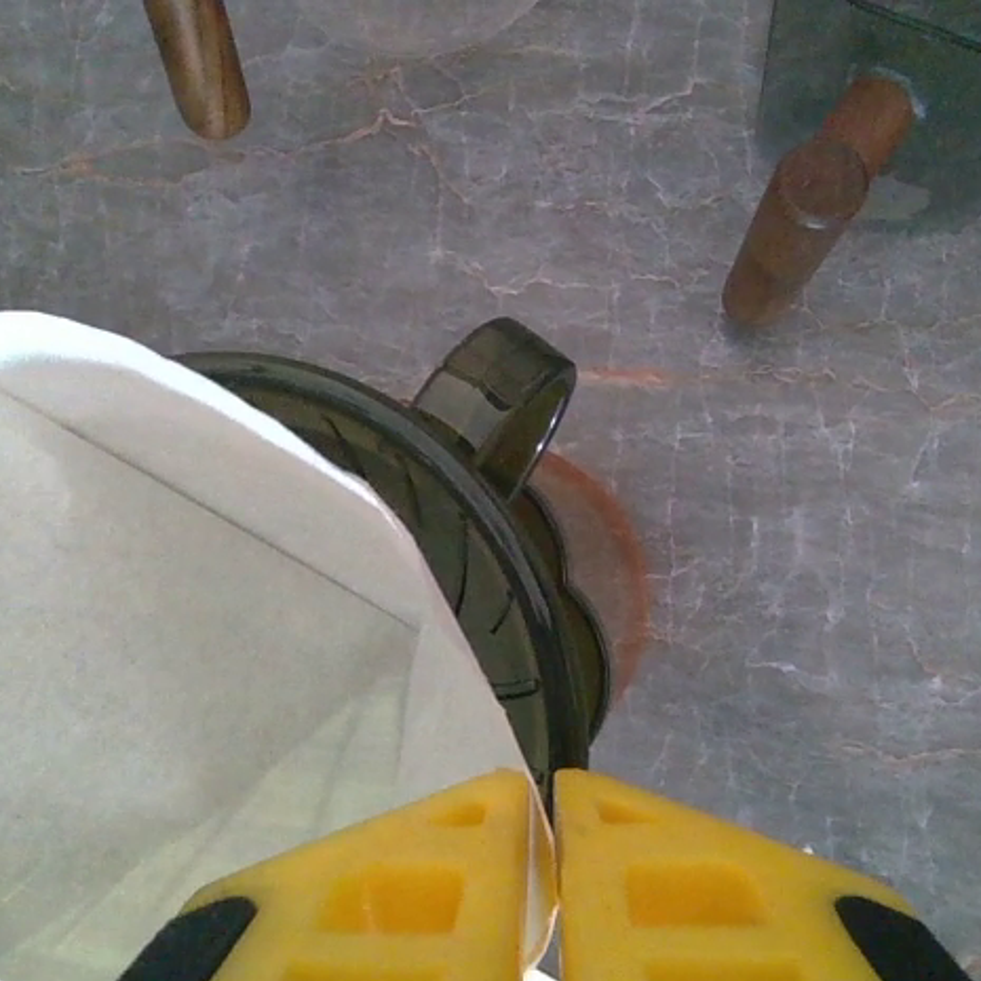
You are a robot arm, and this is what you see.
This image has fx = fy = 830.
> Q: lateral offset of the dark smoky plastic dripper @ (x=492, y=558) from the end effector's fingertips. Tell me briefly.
My estimate is 0.7 cm left.
